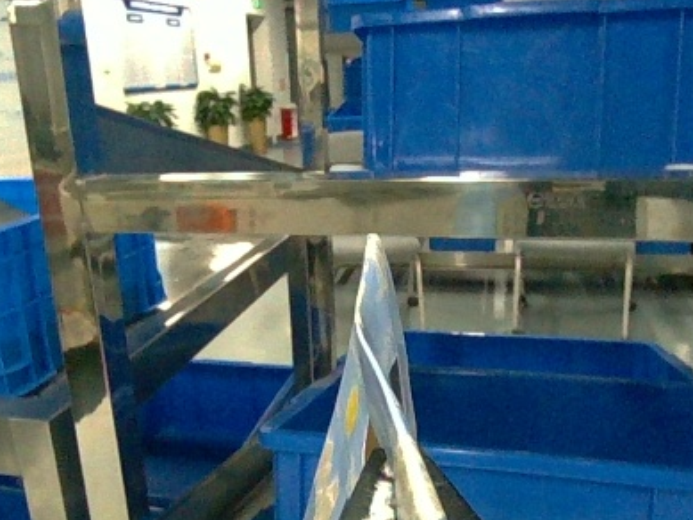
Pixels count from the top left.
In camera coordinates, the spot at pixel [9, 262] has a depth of 67.5 centimetres.
